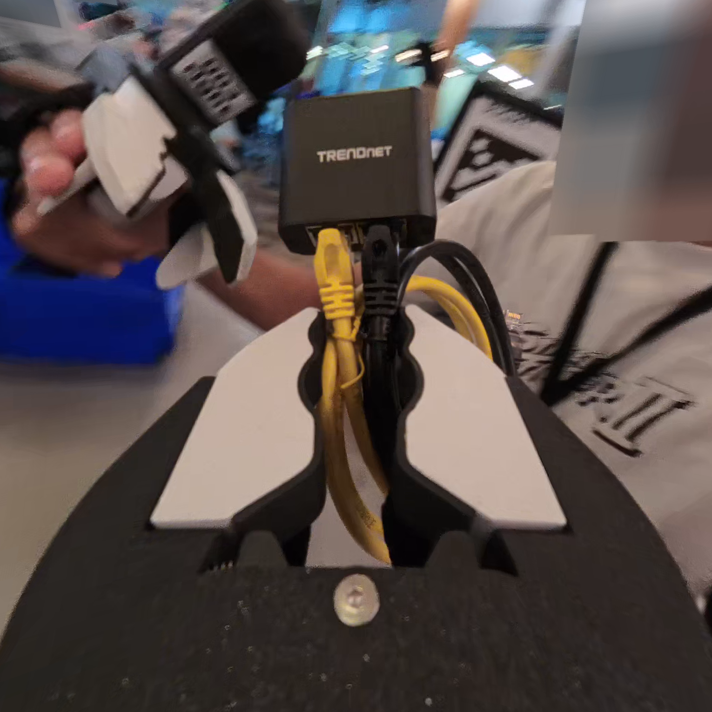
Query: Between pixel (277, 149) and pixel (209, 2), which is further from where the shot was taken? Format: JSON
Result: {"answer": "pixel (277, 149)"}
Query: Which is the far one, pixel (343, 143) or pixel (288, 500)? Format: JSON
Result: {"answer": "pixel (343, 143)"}
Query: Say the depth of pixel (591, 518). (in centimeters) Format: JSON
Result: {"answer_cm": 6.3}
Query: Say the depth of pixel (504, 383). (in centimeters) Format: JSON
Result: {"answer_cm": 9.1}
